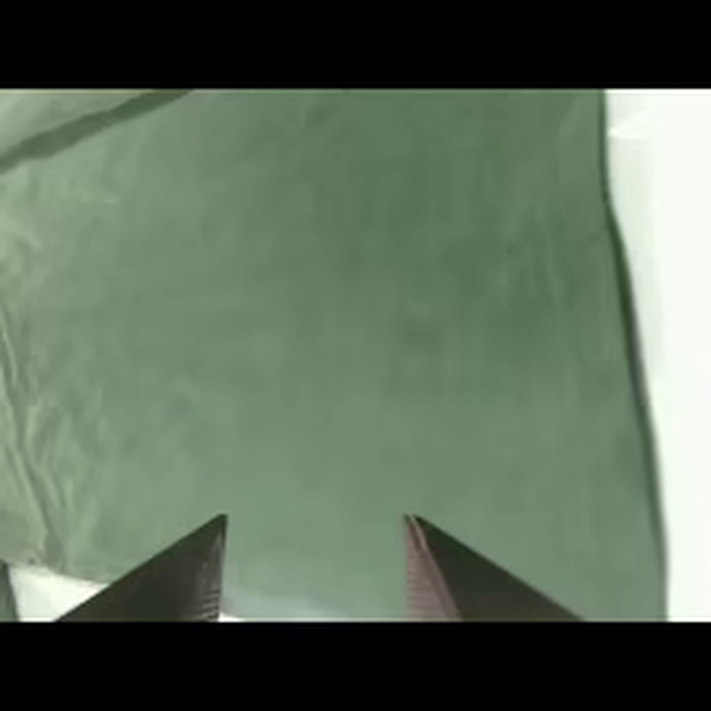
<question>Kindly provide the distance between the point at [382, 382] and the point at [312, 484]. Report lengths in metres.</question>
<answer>around 0.058 m</answer>
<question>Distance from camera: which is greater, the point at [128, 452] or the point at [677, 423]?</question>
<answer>the point at [128, 452]</answer>
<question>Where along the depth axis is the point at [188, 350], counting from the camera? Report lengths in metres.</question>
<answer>around 0.328 m</answer>
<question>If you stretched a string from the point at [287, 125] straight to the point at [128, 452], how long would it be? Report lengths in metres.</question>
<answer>around 0.191 m</answer>
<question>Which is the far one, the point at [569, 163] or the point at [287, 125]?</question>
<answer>the point at [287, 125]</answer>
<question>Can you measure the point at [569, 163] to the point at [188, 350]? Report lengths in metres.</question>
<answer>around 0.184 m</answer>
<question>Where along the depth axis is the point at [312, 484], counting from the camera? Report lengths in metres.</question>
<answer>around 0.293 m</answer>
